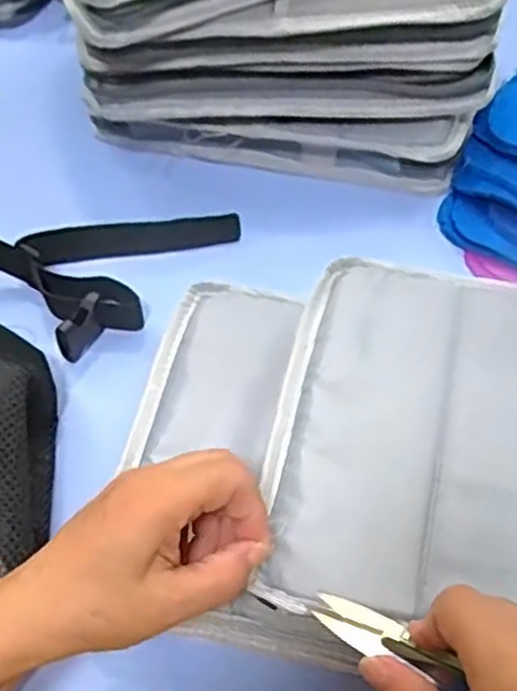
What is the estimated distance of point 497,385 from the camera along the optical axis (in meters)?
0.396

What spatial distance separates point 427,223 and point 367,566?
11.63 inches

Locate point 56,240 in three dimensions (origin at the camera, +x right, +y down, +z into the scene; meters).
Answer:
(-0.137, -0.068, 0.539)

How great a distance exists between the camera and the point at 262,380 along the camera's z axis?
18.02 inches

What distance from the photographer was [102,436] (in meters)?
0.468

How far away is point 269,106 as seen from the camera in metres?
0.567

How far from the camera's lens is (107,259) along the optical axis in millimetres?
538

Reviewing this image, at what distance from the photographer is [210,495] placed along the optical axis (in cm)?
30.0

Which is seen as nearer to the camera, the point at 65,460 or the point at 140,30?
the point at 65,460

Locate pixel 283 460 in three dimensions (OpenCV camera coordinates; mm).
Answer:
(13, 60, 375)

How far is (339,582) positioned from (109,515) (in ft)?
0.364

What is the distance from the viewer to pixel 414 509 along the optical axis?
0.351 metres

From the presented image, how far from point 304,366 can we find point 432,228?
19.7 centimetres

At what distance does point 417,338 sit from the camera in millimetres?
416

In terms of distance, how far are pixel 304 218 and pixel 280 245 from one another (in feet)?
0.093

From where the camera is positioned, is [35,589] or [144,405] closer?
[35,589]

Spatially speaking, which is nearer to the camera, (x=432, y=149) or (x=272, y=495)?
(x=272, y=495)

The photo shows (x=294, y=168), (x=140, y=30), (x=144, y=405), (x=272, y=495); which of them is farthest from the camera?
(x=294, y=168)

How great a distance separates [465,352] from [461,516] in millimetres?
101

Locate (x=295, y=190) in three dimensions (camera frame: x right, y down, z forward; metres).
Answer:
(0.029, -0.110, 0.578)

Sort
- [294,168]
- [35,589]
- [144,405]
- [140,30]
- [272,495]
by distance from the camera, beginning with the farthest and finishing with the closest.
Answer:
1. [294,168]
2. [140,30]
3. [144,405]
4. [272,495]
5. [35,589]

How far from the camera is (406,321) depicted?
423 millimetres

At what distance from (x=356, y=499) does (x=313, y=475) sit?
0.025 metres
